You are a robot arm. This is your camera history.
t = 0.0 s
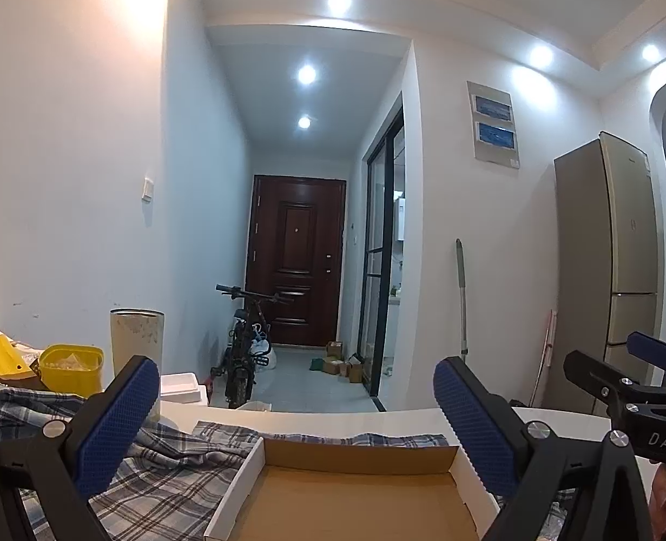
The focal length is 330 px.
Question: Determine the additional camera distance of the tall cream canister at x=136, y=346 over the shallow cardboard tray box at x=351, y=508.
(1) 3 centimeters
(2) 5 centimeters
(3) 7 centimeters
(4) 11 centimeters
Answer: 4

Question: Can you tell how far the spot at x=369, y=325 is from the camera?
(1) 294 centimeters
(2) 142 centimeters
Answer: 1

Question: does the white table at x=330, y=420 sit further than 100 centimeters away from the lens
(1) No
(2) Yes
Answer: 1

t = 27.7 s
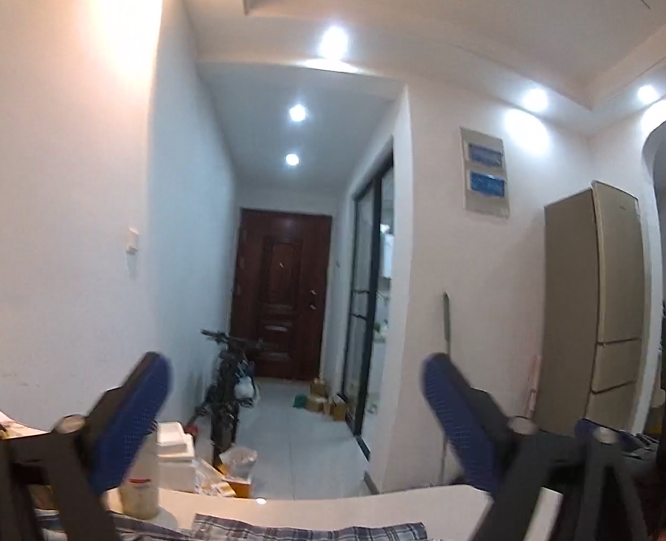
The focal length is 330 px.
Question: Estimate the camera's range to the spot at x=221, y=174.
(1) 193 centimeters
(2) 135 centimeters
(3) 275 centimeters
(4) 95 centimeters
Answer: 3

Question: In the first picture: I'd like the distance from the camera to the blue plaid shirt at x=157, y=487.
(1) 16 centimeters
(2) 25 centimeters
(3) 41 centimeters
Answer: 2

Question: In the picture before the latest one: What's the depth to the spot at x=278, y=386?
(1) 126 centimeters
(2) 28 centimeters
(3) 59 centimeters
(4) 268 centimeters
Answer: 4

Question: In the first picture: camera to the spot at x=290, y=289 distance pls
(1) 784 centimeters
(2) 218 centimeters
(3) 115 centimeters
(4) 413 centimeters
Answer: 4

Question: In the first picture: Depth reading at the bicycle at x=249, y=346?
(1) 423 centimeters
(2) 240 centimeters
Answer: 2

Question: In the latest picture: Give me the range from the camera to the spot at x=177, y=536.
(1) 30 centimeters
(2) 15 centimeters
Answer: 1

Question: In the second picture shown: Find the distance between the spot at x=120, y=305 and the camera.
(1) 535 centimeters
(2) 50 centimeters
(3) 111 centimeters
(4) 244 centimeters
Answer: 3

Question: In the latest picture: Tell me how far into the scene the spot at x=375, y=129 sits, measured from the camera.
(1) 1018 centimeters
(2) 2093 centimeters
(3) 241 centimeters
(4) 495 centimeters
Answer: 3

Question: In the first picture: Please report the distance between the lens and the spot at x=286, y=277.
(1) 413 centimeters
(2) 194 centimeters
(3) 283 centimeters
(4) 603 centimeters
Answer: 1

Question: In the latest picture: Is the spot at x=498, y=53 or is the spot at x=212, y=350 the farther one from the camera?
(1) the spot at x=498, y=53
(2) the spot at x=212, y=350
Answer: 2

